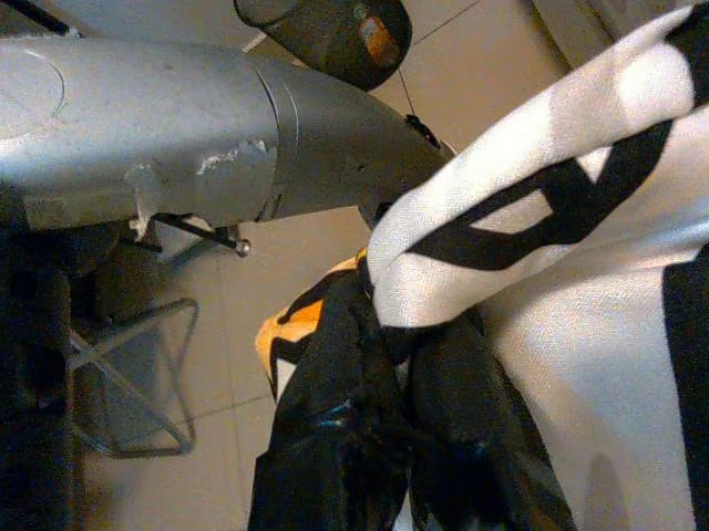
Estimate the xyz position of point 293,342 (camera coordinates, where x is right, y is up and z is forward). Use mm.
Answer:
(-16, -21, 116)

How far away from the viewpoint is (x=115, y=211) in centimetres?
18.6

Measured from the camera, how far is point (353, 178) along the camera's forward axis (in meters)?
0.274

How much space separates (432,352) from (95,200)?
0.165 m

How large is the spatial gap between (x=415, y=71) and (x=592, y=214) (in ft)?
2.917

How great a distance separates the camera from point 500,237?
0.065 m

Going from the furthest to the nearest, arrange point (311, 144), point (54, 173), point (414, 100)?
point (414, 100)
point (311, 144)
point (54, 173)

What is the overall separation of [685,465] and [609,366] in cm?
1.9

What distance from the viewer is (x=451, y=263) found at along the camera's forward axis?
66 mm

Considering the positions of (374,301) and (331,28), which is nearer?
(374,301)

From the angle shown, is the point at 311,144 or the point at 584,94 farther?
the point at 311,144

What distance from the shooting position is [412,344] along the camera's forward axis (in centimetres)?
7.0

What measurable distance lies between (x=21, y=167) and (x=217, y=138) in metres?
0.072

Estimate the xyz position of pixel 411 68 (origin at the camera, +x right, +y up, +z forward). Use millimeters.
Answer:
(112, 387, 872)

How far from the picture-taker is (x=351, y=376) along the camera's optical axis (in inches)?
2.48

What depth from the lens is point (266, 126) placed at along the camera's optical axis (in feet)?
0.682

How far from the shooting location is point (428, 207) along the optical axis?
67 mm

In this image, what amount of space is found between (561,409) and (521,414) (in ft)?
0.088

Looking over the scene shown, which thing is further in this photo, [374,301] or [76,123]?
[76,123]

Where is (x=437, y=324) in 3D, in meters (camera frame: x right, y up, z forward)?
(0.013, -0.010, 0.069)

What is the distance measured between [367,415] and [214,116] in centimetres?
17.0

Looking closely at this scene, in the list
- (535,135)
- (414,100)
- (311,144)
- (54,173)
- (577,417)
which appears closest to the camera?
(535,135)

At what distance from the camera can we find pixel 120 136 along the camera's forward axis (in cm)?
17.2
